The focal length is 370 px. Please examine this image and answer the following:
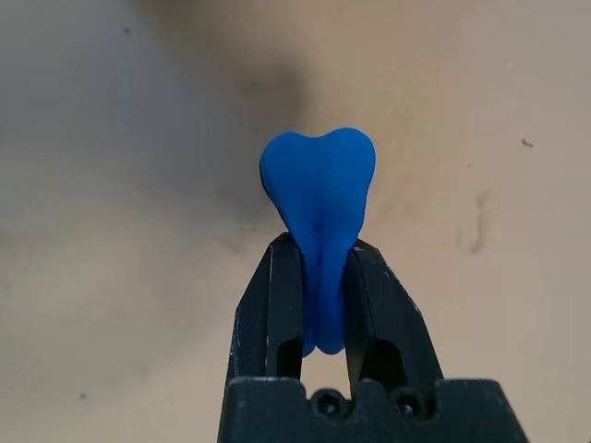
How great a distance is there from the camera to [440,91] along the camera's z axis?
0.172 meters

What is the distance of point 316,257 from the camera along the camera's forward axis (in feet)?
0.354

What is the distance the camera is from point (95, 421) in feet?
0.504

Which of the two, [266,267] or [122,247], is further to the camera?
[122,247]

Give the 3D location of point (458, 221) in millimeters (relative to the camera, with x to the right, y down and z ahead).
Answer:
(89, 0, 192)

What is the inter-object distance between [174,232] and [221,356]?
0.062m

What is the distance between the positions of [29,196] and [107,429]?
0.104 meters

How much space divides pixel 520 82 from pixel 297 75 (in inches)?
4.76

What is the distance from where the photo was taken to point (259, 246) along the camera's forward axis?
16.1 cm

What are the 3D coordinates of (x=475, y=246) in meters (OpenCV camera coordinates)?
(0.101, 0.014, 0.199)

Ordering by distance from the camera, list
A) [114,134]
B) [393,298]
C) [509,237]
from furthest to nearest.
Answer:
1. [509,237]
2. [114,134]
3. [393,298]

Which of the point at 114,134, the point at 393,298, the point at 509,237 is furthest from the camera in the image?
the point at 509,237

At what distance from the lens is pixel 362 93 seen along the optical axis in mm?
161

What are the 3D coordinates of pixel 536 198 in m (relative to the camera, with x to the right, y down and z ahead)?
(0.141, -0.013, 0.205)

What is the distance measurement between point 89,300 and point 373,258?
0.113 metres

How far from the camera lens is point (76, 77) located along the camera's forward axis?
0.422 ft

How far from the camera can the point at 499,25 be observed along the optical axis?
0.572ft

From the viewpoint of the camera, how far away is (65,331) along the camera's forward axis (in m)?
0.143

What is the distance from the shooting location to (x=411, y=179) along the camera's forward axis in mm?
178

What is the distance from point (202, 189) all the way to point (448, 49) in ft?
0.428

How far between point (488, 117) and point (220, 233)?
14.6cm

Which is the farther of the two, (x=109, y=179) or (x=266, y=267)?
(x=109, y=179)
